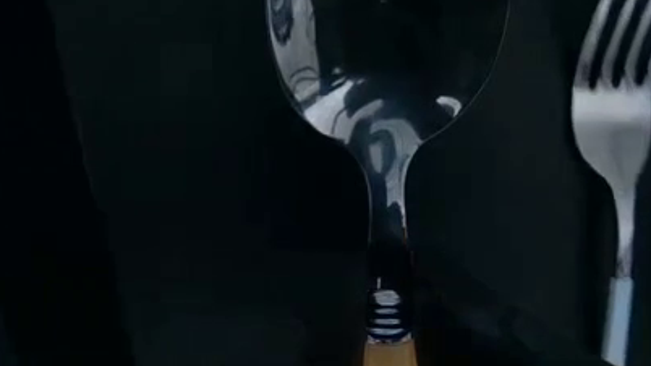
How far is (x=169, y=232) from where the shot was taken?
4.80 inches

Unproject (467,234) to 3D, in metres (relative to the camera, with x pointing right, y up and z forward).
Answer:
(0.035, -0.013, 0.127)

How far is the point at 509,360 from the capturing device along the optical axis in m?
0.061

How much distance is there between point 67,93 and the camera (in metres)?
0.111

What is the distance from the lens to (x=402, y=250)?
0.368ft

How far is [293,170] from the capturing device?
0.126m

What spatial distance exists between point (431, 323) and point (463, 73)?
5.9 centimetres

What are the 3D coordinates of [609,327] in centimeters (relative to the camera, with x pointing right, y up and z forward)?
(7.5, -3.8, 13.5)

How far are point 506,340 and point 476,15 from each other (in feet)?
0.249

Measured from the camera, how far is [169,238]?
0.122 meters

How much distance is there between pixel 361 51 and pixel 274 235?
0.158 feet

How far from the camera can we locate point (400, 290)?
0.353 ft

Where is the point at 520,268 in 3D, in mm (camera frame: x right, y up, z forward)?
(49, -21, 129)

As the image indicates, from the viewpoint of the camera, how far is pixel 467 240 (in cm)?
12.7

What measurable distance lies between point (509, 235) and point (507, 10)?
0.175ft

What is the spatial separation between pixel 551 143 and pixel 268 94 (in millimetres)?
69

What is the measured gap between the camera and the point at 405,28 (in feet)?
0.370

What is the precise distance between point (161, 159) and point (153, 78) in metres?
0.018
